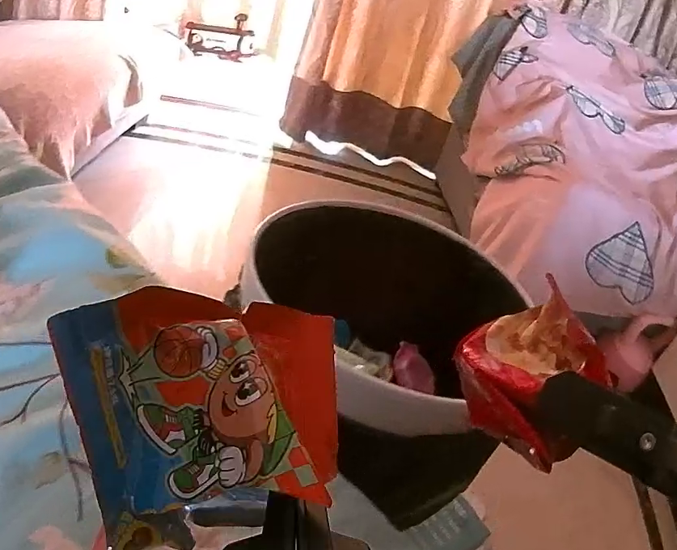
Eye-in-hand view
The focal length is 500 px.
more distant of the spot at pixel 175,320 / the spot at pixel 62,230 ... the spot at pixel 62,230
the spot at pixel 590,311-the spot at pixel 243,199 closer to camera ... the spot at pixel 590,311
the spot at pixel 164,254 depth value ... 106 cm
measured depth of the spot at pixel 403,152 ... 189 cm
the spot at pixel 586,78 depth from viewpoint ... 127 cm
